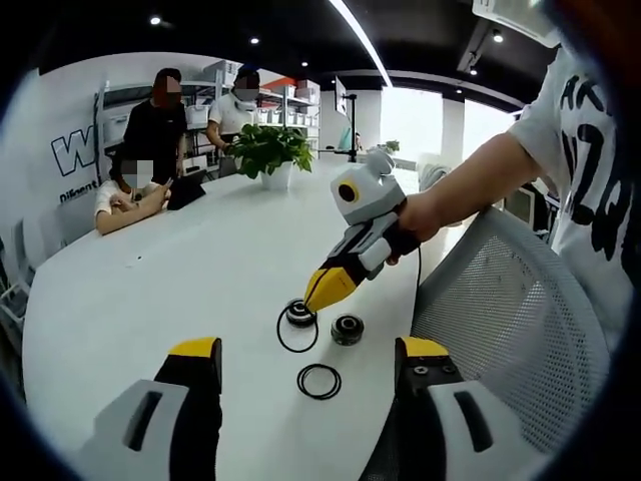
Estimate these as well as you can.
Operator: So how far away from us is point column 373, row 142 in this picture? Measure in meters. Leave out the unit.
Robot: 4.93
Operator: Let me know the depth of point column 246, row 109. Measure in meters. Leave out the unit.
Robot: 1.42
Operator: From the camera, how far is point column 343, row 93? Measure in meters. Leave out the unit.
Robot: 1.81
